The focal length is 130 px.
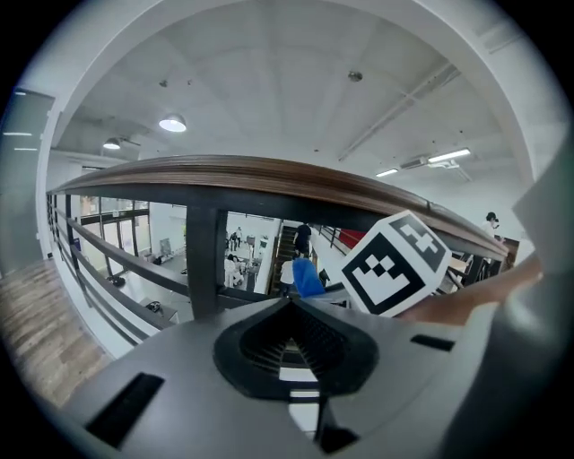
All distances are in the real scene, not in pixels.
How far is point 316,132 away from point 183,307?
7.395 m

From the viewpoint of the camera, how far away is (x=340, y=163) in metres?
5.610

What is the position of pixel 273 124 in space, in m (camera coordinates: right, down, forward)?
(-0.543, -3.532, 3.817)

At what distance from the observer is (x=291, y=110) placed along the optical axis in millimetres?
3079

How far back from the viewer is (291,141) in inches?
191.57

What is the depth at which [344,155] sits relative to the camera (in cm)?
488.8

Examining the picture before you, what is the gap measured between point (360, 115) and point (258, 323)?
4309 mm

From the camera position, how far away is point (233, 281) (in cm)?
515.3

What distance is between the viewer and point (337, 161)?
18.331 ft

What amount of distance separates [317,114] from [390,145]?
8.002ft

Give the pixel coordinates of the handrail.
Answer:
[269, 174]

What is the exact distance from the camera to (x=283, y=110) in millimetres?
3113

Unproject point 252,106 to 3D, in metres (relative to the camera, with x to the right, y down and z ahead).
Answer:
(-1.036, -3.480, 2.937)

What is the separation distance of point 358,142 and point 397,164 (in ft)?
6.643

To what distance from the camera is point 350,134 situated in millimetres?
3557

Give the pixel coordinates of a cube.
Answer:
(395,264)
